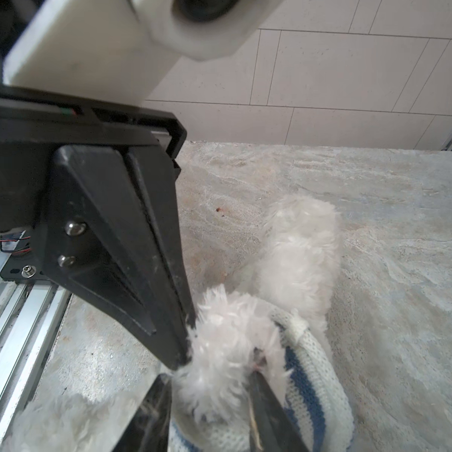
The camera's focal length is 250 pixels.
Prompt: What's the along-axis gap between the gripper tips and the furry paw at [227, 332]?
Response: The furry paw at [227, 332] is 0.6 cm ahead.

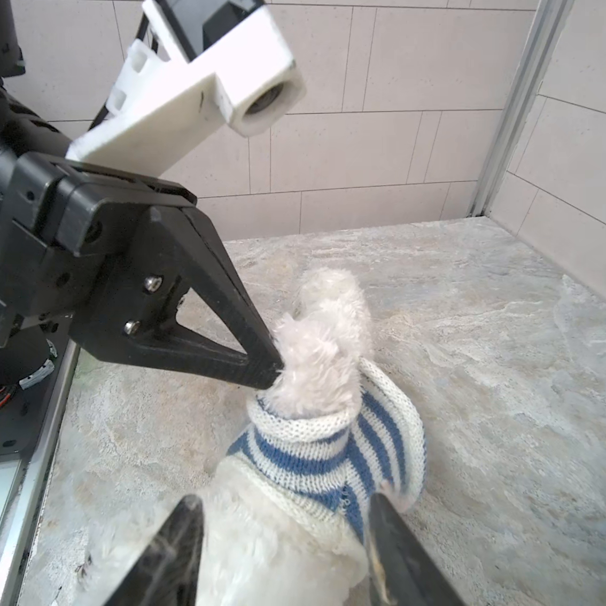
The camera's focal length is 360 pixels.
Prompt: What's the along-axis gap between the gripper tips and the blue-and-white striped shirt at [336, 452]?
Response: The blue-and-white striped shirt at [336, 452] is 5.9 cm ahead.

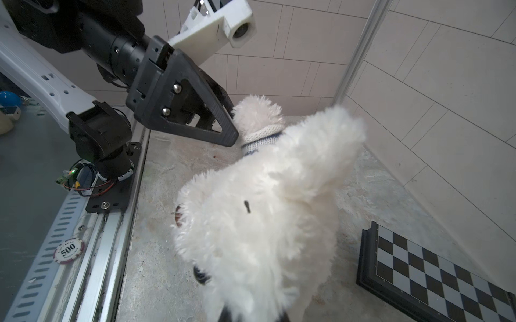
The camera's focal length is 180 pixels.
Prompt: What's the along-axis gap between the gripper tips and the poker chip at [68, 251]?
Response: The poker chip at [68, 251] is 16.2 cm ahead.

